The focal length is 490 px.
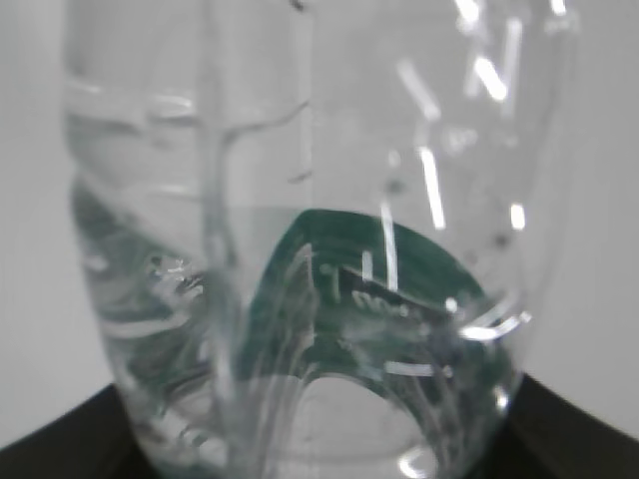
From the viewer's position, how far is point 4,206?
0.225 metres

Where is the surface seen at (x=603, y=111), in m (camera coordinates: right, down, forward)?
(0.124, -0.048, 0.217)

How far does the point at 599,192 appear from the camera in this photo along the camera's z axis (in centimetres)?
21.6

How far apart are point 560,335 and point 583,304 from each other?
0.017 m

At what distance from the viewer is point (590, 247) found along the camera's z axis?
0.217 m

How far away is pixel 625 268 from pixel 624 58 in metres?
0.090

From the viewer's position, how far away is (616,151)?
0.213 metres

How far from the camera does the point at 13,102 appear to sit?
0.229 meters

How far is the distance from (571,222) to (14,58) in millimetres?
268

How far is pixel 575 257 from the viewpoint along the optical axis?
0.221 meters

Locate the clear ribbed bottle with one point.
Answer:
(300, 200)

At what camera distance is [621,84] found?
0.213 meters

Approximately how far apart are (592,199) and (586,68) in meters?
0.060

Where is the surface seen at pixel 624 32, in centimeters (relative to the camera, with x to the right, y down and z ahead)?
(13.1, -8.2, 21.4)

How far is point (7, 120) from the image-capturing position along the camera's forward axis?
0.228 m
